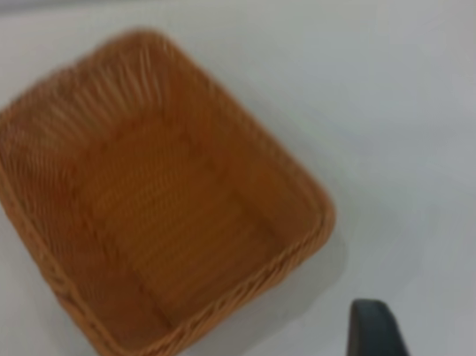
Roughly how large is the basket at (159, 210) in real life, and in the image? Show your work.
Real size ≈ 19.7 cm
Edge pixels: (39, 266), (251, 117)
Apparent size = √((251 − 39)² + (266 − 117)²) = 259 px
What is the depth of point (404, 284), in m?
0.431
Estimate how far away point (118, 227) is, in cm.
49.2
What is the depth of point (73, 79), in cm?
47.4
